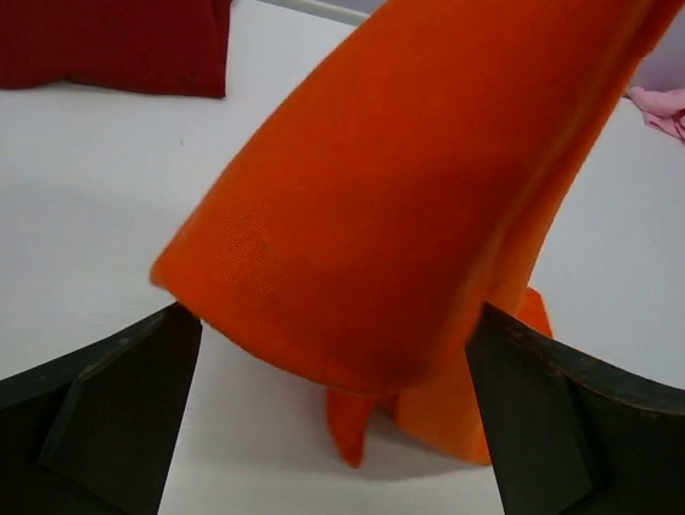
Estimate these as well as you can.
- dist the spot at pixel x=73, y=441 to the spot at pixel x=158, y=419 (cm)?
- 3.7cm
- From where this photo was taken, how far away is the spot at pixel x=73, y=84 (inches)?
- 18.4in
